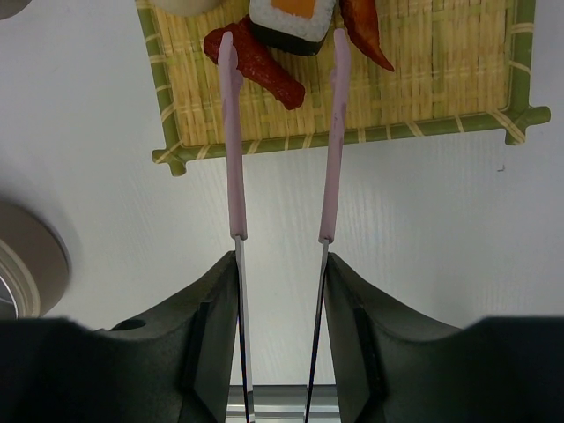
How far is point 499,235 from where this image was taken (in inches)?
9.14

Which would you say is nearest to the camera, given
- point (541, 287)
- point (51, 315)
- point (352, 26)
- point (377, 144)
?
point (352, 26)

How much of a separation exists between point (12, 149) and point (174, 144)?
0.489 feet

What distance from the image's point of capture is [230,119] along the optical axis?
0.490ft

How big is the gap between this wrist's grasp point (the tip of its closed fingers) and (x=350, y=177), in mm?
105

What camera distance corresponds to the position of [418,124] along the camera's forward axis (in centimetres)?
19.9

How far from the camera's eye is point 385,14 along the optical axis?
186 mm

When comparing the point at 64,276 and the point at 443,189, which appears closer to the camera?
the point at 443,189

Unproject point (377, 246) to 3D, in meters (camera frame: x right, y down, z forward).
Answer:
(0.067, 0.022, 0.250)

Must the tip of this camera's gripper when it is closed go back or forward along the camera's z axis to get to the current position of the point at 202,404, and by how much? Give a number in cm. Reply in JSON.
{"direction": "back", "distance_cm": 7.0}

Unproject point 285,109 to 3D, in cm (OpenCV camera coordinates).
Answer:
(0.0, -6.5, 21.3)

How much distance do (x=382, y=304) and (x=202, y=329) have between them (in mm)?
46

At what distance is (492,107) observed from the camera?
184 millimetres

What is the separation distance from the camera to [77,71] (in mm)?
231

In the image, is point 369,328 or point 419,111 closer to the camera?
point 369,328

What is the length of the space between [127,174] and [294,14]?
0.167 m

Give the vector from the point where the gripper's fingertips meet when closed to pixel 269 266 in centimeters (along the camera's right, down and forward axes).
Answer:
(-1.1, 2.1, 12.2)

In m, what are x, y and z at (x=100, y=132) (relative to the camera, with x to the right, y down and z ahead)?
(-0.134, -0.060, 0.247)

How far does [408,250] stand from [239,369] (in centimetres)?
19.7

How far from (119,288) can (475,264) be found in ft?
0.957

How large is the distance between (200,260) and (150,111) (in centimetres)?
11.9

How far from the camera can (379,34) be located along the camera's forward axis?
0.175m

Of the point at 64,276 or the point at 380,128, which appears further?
the point at 64,276

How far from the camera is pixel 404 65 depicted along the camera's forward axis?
193mm

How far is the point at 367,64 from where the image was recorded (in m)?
0.197

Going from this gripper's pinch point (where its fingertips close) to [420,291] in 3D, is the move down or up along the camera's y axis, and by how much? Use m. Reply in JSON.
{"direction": "down", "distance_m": 0.038}

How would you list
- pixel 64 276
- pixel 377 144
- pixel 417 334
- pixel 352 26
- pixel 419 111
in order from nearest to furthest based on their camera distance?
pixel 417 334
pixel 352 26
pixel 419 111
pixel 377 144
pixel 64 276
